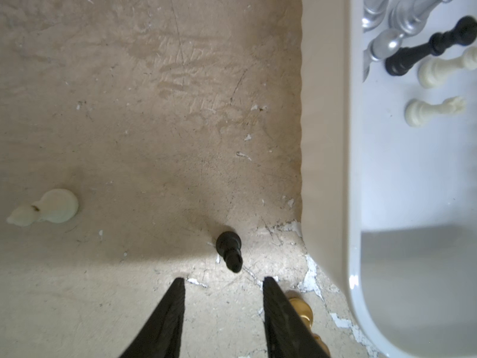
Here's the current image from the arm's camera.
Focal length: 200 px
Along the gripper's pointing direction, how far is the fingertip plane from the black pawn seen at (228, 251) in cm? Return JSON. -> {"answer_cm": 2.8}
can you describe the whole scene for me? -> a gripper with dark fingers is over a worn, brownish surface with a few chess pieces on it, including a cream one, a black one and something gold-coloured near the bottom. on the right is a white container that already holds some silver, black and cream pieces.
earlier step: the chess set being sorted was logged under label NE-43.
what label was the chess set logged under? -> it was logged under label NE-43.
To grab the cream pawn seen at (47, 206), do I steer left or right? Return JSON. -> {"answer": "left"}
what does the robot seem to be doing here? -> it looks like it's picking up chess pieces, probably to put them in the white container.
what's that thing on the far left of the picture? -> it's a cream-coloured chess piece lying on its side.
